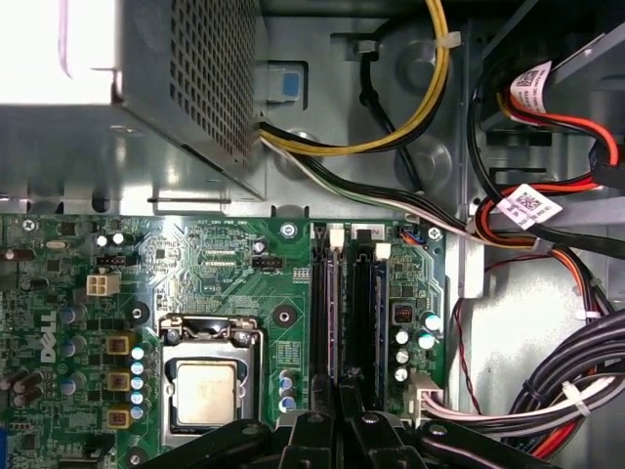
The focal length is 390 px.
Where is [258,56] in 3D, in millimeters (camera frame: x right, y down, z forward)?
(-24, -83, 175)

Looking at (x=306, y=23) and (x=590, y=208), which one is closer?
(x=590, y=208)

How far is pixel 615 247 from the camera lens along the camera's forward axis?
129 mm

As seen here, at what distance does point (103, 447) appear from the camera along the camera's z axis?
19.5 cm

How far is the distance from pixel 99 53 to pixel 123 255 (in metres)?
0.16

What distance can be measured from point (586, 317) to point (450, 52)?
0.473 ft

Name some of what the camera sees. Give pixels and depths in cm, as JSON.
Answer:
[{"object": "processor socket", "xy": [207, 392], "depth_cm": 19.0}, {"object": "green motherboard", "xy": [216, 265], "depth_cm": 19.6}]

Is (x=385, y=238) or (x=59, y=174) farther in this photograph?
(x=385, y=238)

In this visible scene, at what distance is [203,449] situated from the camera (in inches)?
3.37

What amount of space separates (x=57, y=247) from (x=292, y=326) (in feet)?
0.42

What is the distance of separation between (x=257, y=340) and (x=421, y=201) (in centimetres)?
10.6

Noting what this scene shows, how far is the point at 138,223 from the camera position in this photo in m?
0.20

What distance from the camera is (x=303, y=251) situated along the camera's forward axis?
195 millimetres

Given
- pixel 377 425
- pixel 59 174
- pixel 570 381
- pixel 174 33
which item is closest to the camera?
pixel 174 33

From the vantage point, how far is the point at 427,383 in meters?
0.18

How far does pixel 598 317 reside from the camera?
15.1 cm

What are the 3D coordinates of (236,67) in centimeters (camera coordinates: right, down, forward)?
(-2.6, -5.9, 13.3)

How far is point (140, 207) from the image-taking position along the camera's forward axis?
0.20 metres
